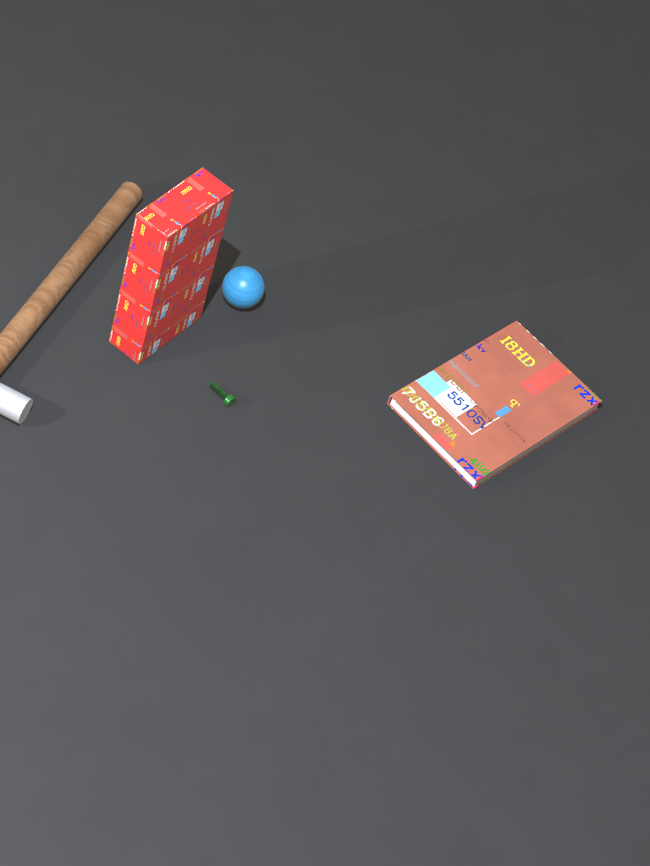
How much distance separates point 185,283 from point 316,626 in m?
0.362

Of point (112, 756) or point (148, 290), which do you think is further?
point (148, 290)

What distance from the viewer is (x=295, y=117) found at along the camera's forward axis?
98.40 inches

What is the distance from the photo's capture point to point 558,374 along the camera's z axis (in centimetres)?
232.7

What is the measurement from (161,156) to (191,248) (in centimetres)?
29.3

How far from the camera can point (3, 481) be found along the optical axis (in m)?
2.114

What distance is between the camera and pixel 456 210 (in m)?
2.463

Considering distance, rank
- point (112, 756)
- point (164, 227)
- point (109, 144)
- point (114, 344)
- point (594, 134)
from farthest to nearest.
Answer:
point (594, 134) → point (109, 144) → point (114, 344) → point (164, 227) → point (112, 756)

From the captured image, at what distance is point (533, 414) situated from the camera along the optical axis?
228.5 centimetres

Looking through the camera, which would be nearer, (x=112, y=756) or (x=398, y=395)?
(x=112, y=756)

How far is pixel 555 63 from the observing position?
2.648 metres

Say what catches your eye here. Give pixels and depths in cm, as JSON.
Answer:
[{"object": "book", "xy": [494, 403], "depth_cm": 228.3}, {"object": "box", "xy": [169, 265], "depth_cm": 213.9}]

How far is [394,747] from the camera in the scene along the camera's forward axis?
2025 mm

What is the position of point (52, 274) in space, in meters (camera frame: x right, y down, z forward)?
(-0.268, -0.156, 2.252)

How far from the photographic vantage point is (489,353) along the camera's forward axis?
2324mm

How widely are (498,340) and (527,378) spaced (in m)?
0.054

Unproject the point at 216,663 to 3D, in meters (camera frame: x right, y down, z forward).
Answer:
(-0.097, 0.206, 2.040)

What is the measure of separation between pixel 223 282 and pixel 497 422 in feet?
1.010
